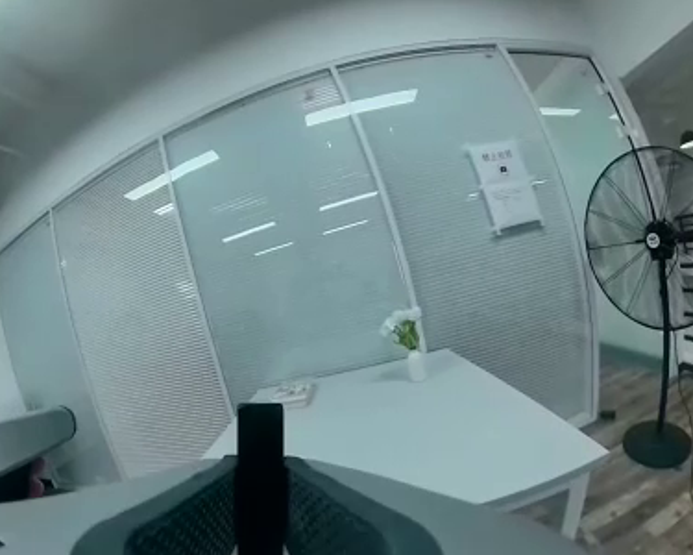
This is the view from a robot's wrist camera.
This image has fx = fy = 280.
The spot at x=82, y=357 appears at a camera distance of 129.8 centimeters.
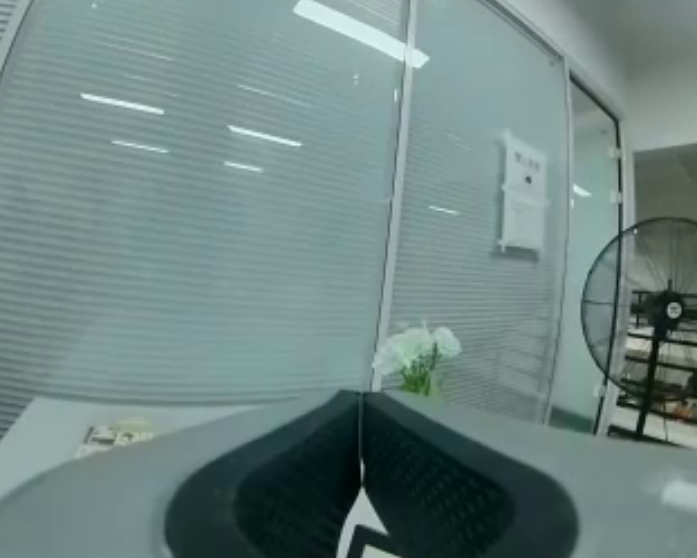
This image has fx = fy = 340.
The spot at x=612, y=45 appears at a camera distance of 177.5 centimeters.
